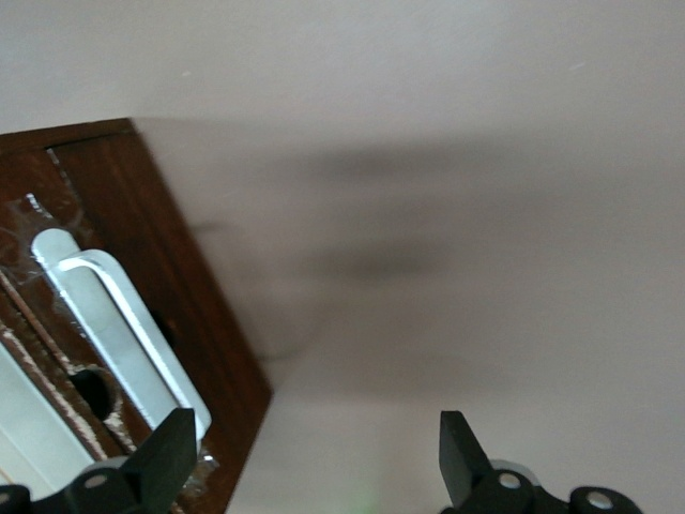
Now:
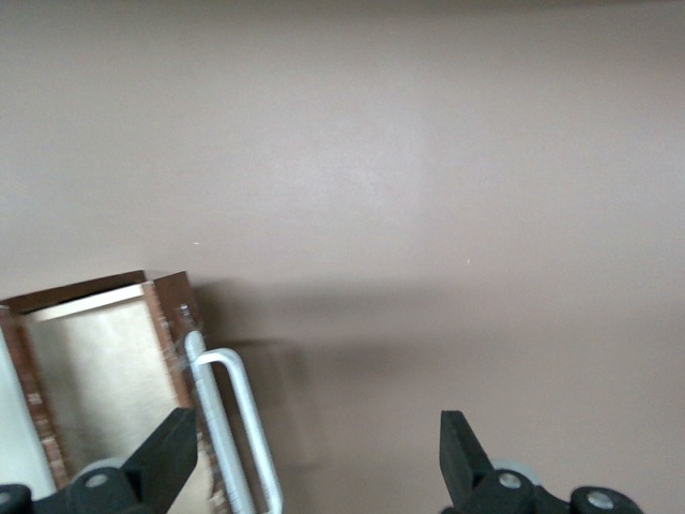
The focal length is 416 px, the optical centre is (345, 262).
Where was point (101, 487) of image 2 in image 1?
on the gripper
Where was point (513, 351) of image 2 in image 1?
[629, 208]
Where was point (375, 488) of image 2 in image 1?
[431, 367]
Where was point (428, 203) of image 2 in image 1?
out of view
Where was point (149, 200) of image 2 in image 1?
[111, 14]
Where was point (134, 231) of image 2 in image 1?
[104, 64]
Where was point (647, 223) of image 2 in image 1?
out of view
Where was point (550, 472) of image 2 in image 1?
[654, 356]
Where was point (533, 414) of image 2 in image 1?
[644, 289]
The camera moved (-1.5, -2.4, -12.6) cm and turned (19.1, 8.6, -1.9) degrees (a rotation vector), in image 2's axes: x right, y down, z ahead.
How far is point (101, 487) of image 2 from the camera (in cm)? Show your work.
Same point in image 1: it moves with the camera, so can't triangulate
Estimated depth ≈ 9.8 cm
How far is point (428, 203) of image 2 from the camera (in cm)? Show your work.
Same point in image 1: out of view, so can't triangulate
Estimated depth ≈ 50.8 cm
